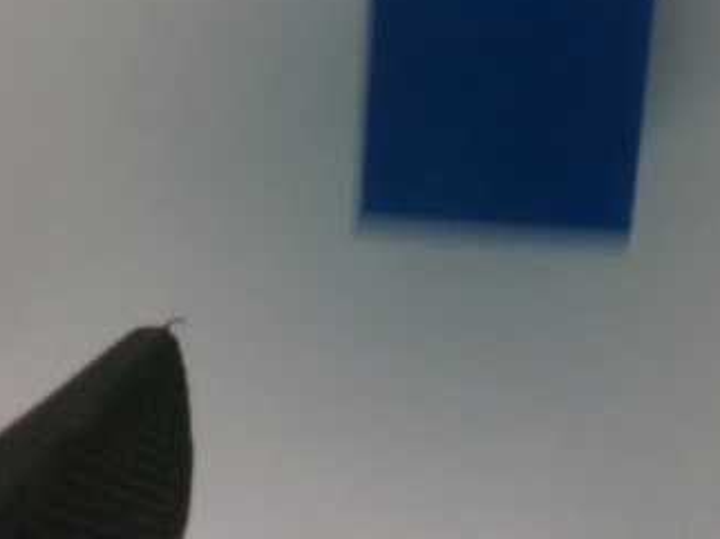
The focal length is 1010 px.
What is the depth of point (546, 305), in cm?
23.2
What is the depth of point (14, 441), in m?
0.09
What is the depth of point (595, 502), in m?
0.24
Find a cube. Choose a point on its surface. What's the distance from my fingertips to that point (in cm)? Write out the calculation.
Where the fingertips would meet: at (493, 400), depth: about 11.9 cm
Cube: at (508, 90), depth: about 17.1 cm
Forward = object depth - fingertip depth = 17.1 - 11.9 = 5.2 cm
Right of the fingertips: about 0.4 cm
Down from the fingertips: about -3.9 cm
Distance = sqrt(forward^2 + right^2 + down^2) = sqrt(5.2^2 + 0.4^2 + (-3.9)^2) = 6.5 cm
